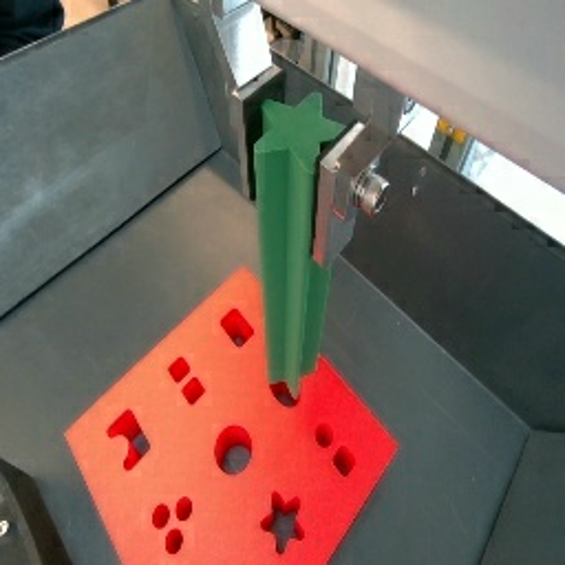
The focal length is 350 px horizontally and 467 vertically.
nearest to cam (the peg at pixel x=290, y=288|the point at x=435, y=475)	peg at pixel x=290, y=288
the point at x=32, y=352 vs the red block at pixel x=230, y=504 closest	red block at pixel x=230, y=504
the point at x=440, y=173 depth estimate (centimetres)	35.4
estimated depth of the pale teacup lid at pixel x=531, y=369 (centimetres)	not found
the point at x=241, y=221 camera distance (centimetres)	51.7
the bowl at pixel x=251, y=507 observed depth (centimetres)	not visible
